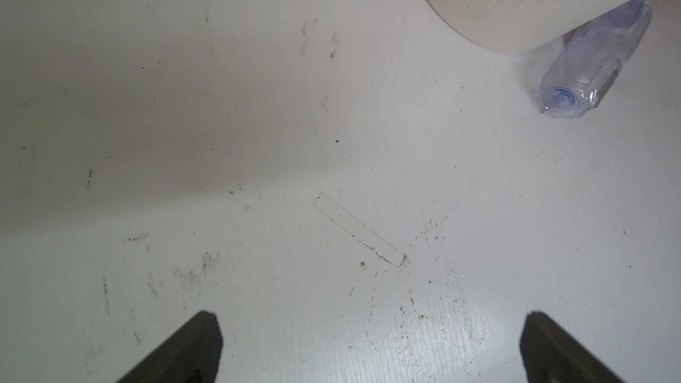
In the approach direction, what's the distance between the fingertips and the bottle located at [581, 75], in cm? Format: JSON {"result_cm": 22.0}
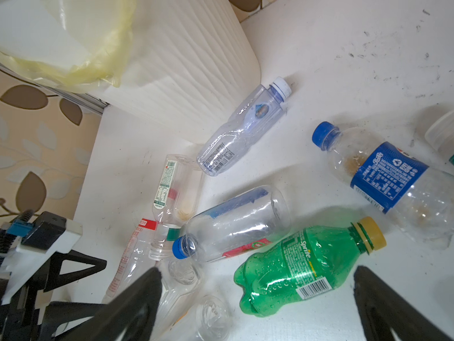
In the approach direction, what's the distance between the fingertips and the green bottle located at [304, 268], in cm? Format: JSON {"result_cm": 6.7}
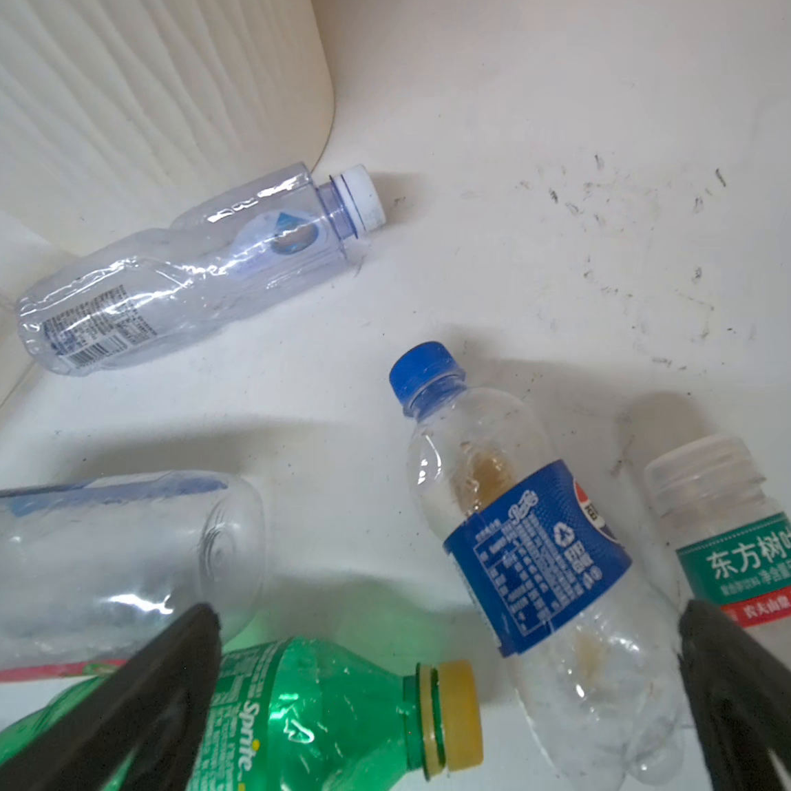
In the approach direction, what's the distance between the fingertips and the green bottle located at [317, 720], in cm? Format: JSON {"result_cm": 2.5}
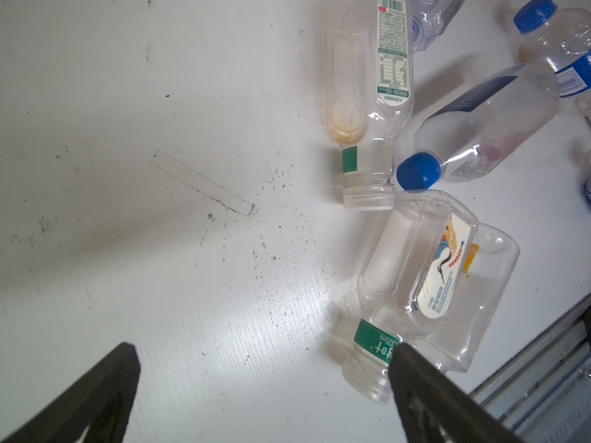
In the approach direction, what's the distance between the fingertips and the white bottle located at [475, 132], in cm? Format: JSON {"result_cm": 15.7}
